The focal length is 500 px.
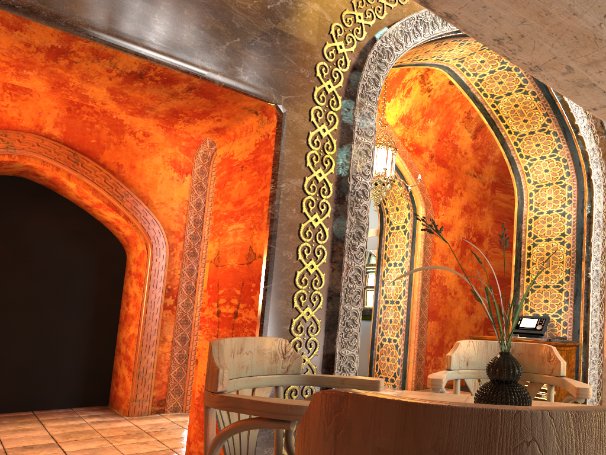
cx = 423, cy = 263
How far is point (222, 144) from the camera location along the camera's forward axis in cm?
428

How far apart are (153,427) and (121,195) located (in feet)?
8.45

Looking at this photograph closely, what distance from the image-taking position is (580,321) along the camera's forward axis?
6.47 m

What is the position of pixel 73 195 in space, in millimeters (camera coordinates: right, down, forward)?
(-4047, -778, 5784)

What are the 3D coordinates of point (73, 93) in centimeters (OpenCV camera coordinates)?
(-247, -119, 352)

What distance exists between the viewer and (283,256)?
11.7 ft

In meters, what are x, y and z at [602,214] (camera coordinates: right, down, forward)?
(2.35, -0.65, 6.67)

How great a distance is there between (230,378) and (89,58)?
2.31 meters

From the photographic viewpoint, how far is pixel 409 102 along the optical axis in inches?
332

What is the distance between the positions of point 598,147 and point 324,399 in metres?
6.76

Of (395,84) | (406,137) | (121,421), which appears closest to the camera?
(121,421)

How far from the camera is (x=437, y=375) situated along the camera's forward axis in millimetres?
2504

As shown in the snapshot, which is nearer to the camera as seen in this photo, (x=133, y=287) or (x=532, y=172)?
(x=133, y=287)

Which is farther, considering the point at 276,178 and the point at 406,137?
the point at 406,137

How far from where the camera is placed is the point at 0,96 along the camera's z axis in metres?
4.98

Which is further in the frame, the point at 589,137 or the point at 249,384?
the point at 589,137

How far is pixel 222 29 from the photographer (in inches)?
130

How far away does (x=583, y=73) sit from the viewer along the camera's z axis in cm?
237

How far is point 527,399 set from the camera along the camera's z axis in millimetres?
1695

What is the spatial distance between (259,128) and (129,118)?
2.98m

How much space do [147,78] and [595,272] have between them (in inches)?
210

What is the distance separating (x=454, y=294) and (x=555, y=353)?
22.1 feet

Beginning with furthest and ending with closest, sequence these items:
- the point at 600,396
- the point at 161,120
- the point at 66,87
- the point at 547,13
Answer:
the point at 600,396 → the point at 161,120 → the point at 66,87 → the point at 547,13
